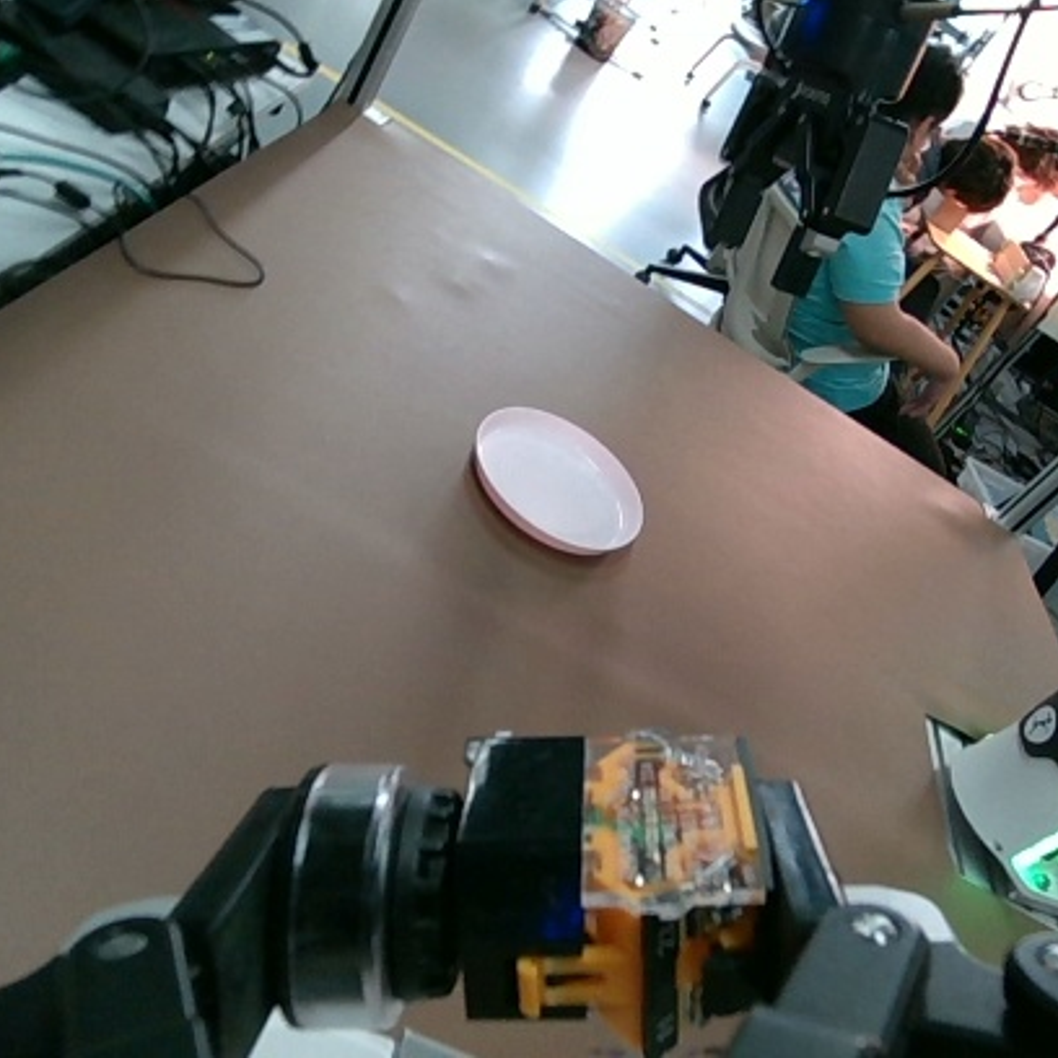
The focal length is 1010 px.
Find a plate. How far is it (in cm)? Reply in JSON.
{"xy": [551, 475], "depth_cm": 103.1}
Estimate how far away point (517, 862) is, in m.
0.128
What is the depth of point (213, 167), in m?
1.168
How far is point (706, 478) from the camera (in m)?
1.228
